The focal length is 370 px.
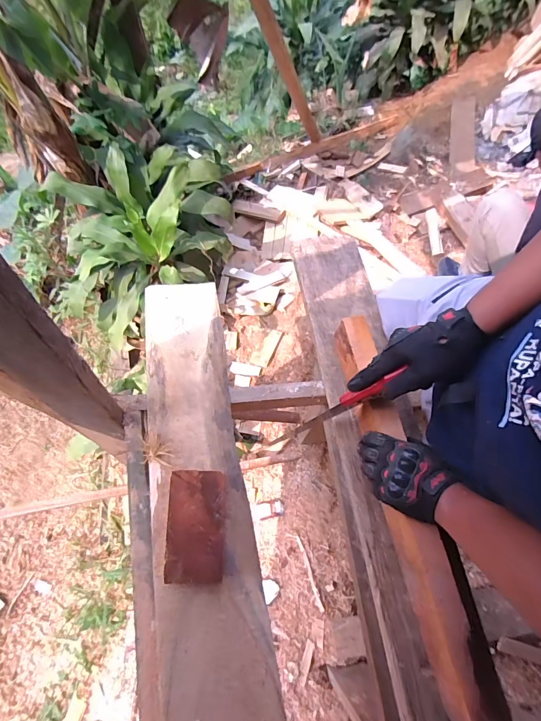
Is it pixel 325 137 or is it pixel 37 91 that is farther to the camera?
pixel 325 137

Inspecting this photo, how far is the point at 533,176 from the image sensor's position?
1.818m

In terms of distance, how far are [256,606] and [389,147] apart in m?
2.342

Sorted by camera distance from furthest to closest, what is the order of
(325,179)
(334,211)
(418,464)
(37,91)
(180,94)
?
(325,179) → (334,211) → (180,94) → (37,91) → (418,464)

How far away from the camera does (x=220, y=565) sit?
1.880 feet

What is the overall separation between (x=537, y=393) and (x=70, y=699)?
76.59 inches

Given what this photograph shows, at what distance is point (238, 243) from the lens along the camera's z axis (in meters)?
1.849

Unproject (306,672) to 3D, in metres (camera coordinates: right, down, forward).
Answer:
(0.104, 0.915, 1.113)

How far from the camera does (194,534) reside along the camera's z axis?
1.905 feet

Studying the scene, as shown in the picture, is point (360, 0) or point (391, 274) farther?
point (360, 0)

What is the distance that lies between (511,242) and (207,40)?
1.162m

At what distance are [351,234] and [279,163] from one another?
711 mm

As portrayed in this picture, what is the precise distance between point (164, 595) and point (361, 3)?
2647mm

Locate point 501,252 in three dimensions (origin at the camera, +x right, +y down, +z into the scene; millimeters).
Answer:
(811, -382, 1291)

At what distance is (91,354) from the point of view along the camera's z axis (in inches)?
79.67

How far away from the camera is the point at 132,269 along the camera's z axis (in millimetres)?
1316

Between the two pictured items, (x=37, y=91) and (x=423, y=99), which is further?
(x=423, y=99)

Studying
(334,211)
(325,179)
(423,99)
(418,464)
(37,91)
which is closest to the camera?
(418,464)

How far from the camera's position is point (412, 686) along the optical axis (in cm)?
56.8

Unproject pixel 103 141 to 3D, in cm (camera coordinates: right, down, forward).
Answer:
(-67.3, -88.2, 144.5)

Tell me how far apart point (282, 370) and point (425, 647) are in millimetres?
970

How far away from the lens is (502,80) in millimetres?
2105

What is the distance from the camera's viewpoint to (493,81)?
2.128 m
